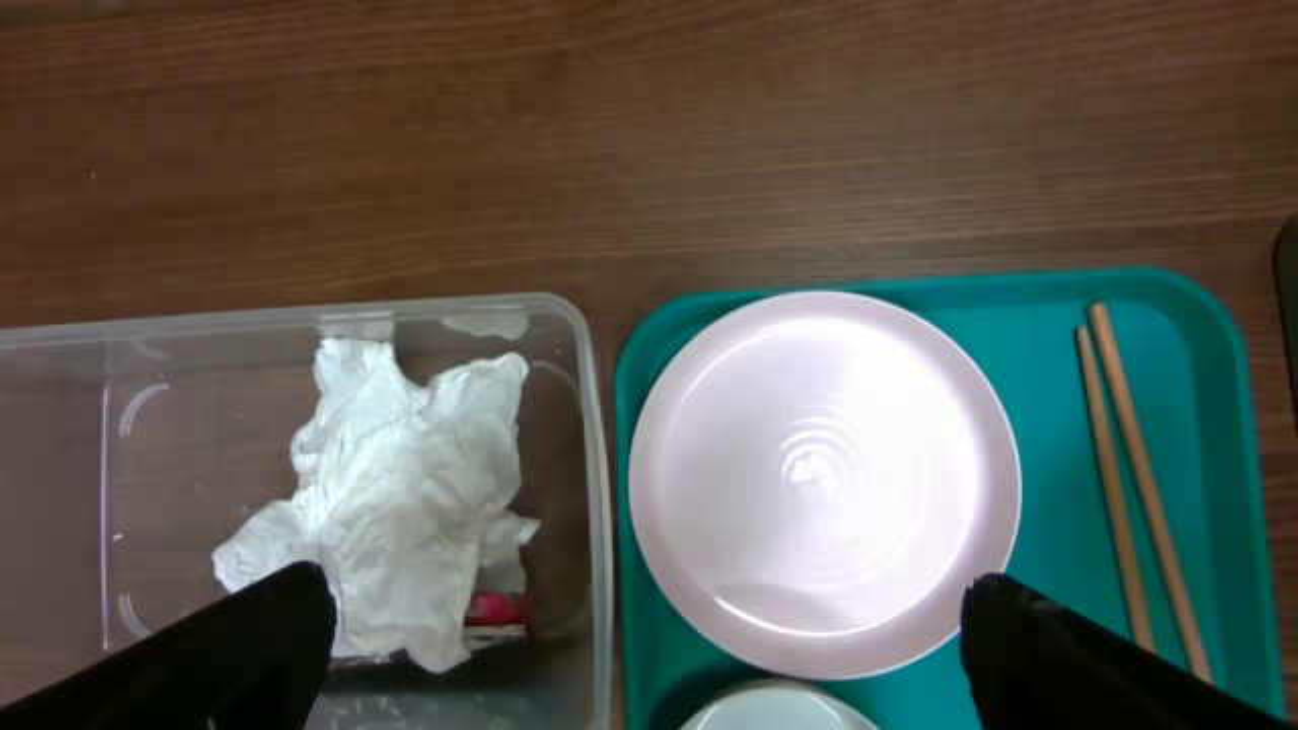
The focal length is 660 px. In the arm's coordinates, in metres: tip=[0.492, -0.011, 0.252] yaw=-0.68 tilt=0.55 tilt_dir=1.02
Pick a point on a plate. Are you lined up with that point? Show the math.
Plate: pixel (824, 477)
Spot straight below the gripper: (685, 476)
Error right in the image ≈ 0.071 m
Error up in the image ≈ 0.001 m
Image right, in the arm's axes = (cos(yaw), sin(yaw)) = (cos(-0.68), sin(-0.68)) = (0.778, -0.629)
Image up, in the arm's axes = (-sin(yaw), cos(yaw)) = (0.629, 0.778)
Move = error right · image right + error up · image up = 0.071 · (0.778, -0.629) + 0.001 · (0.629, 0.778) = (0.056, -0.044) m
New position = tip + move = (0.492, -0.011) + (0.056, -0.044) = (0.548, -0.055) m
Length of the move = √(0.056² + (-0.044)²) = 0.071 m
Lined up (within 0.02 m)? 0.071 ≥ 0.02, so no
